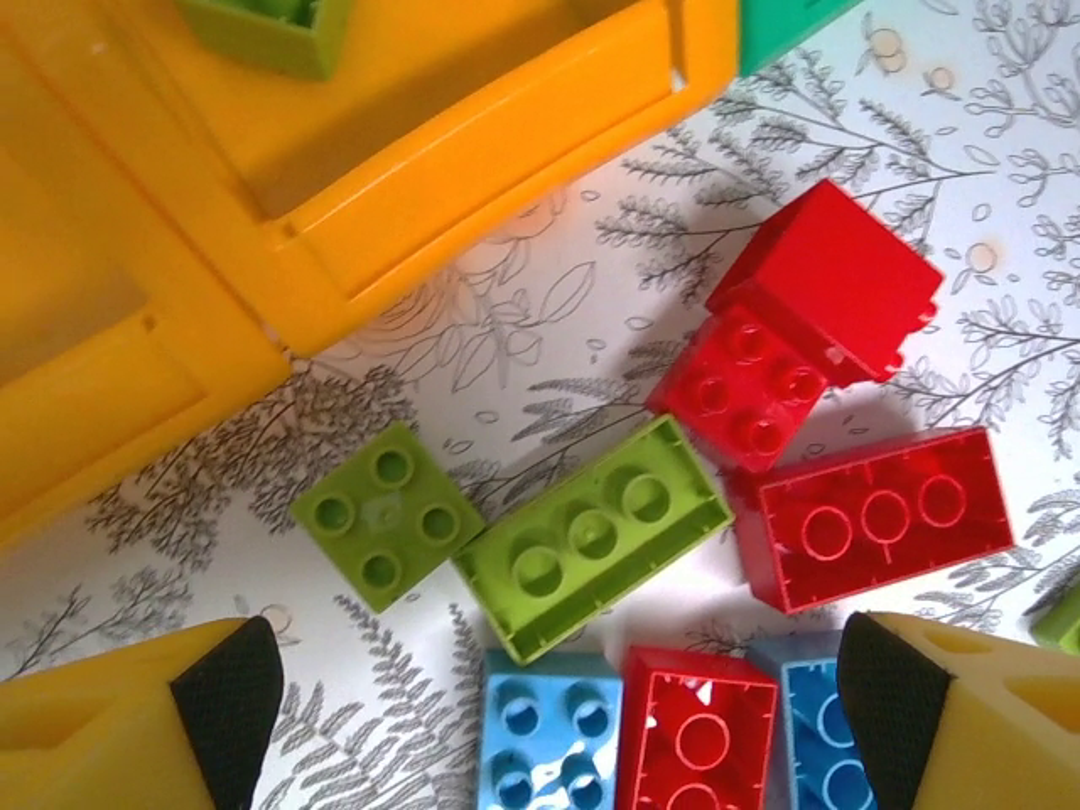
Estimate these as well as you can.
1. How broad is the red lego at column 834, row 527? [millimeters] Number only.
33
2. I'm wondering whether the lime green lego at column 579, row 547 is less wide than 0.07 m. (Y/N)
Y
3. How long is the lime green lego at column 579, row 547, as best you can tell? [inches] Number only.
2.5
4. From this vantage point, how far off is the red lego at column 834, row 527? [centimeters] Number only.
16.1
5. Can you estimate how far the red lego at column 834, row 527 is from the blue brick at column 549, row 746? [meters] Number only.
0.086
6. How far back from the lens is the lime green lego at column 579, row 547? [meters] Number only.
0.163
